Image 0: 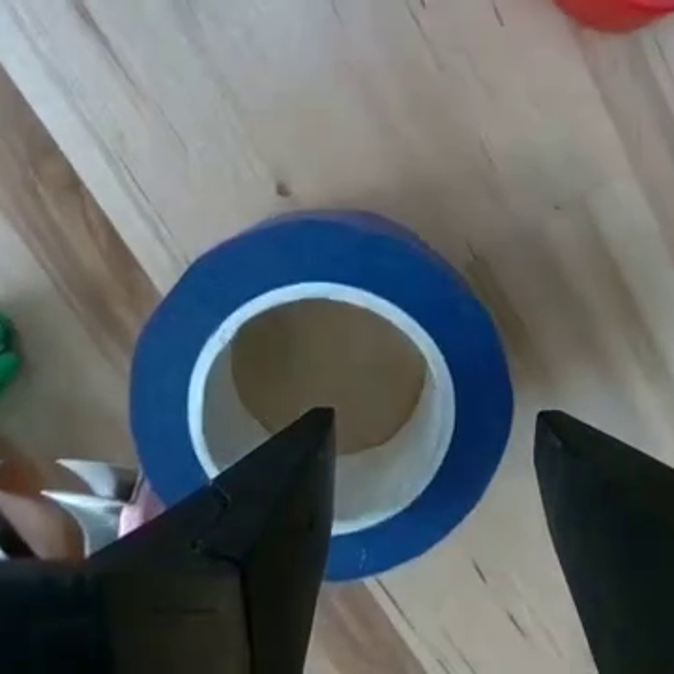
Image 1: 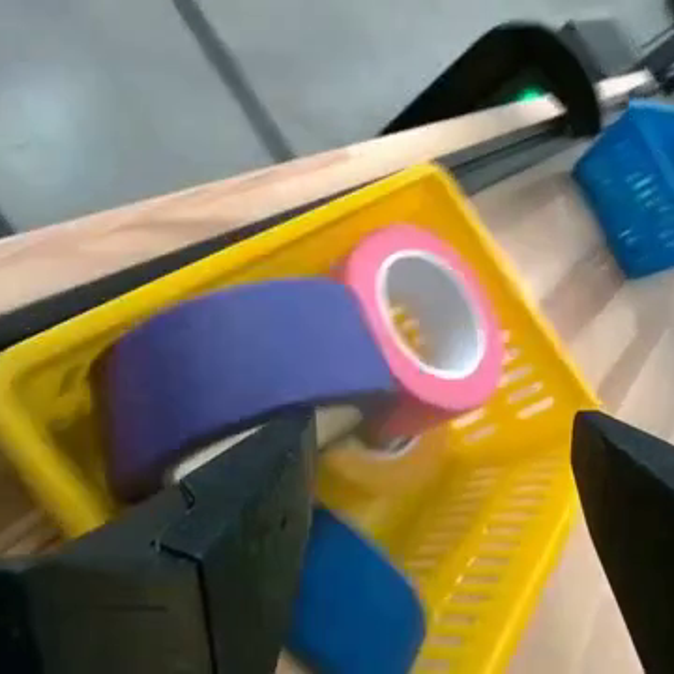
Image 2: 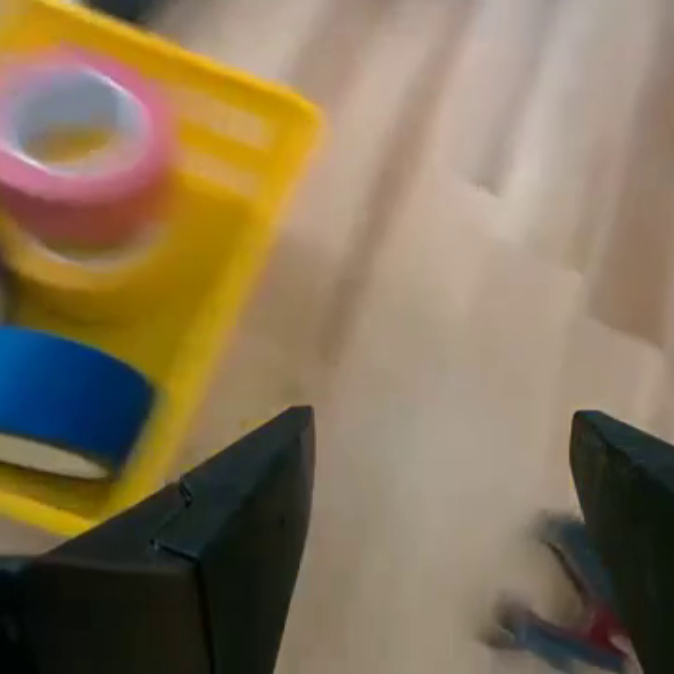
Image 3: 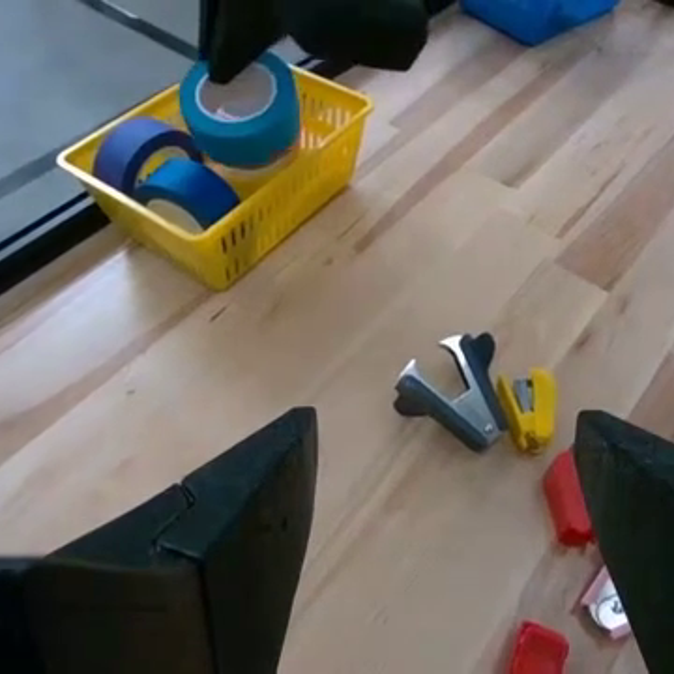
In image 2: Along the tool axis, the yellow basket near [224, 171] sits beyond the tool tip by 0.142 meters.
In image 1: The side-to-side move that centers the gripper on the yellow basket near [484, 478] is 0.021 meters to the right.
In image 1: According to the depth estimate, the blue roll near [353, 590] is 0.113 meters from the camera.
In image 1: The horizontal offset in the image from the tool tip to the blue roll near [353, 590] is 0.018 meters to the left.
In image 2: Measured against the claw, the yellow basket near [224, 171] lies left.
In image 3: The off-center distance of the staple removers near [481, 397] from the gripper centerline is 0.032 meters to the right.
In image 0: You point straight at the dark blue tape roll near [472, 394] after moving 0.003 meters to the right and 0.015 meters up.
